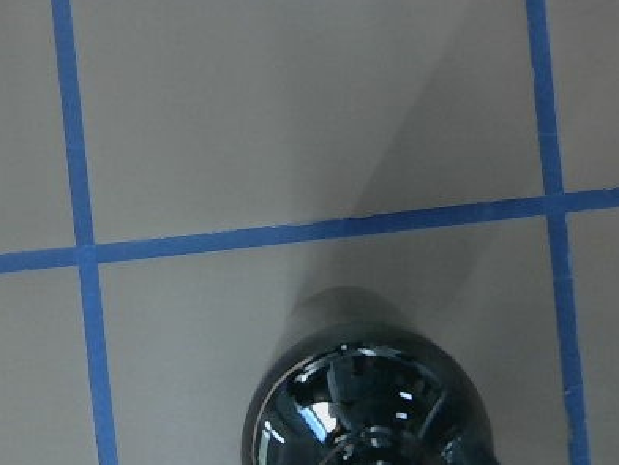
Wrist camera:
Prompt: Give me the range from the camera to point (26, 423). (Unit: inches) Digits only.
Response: 15.3

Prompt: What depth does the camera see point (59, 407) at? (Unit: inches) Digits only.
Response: 15.3

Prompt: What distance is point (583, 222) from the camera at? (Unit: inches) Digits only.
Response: 14.4

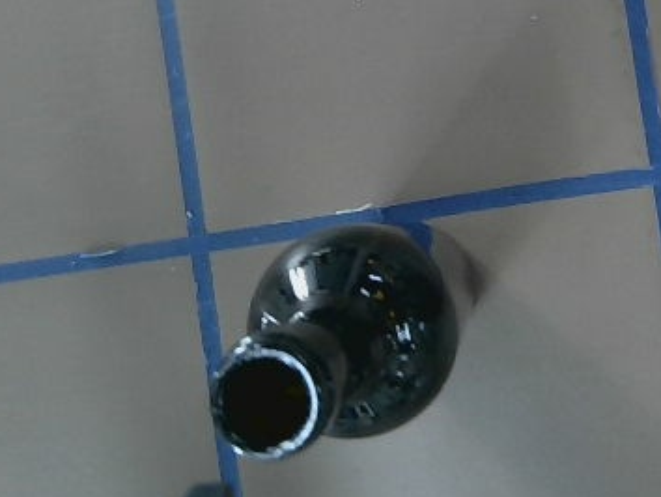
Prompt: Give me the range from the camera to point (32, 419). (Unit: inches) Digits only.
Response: 19.5

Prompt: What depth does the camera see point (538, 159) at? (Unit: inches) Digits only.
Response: 16.5

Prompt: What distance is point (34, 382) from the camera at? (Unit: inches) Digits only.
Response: 19.4

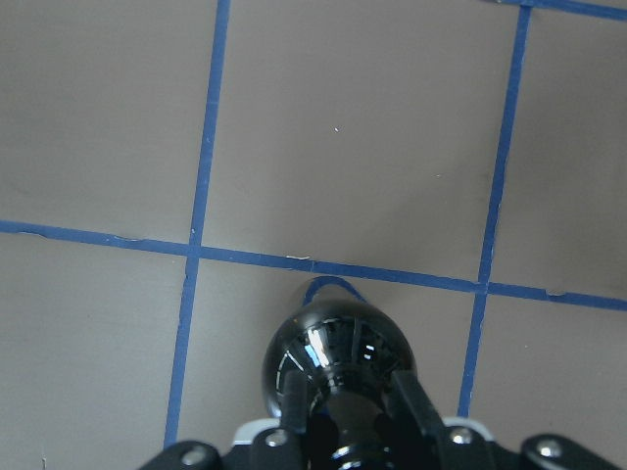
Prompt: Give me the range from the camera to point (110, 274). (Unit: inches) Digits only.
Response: 14.6

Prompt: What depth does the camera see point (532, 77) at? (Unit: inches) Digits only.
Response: 14.7

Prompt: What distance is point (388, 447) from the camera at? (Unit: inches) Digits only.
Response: 5.3

